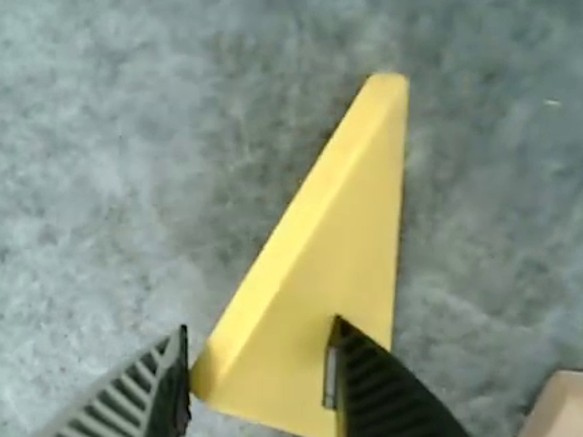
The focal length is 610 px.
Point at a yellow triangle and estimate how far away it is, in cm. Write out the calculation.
Pixel: (326, 263)
Edge pixels: (255, 421), (403, 149)
Size in pixels = √((403 - 255)² + (421 - 149)²) = 310 px
Physical size ≈ 6.0 cm
Depth = focal length × physical size / size in pixels = 610 × 6.0 / 310 = 11.8 cm
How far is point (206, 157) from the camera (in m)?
0.12
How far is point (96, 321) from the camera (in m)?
0.13
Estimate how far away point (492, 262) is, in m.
0.13
